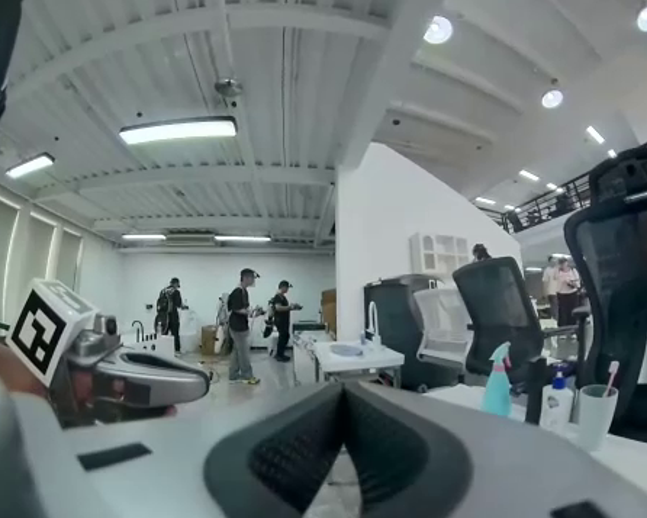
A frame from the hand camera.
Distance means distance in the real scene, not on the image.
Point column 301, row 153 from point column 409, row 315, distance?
2.19 meters

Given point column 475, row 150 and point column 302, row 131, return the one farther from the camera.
Point column 475, row 150

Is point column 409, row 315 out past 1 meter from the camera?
Yes

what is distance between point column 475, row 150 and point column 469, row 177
0.88 meters

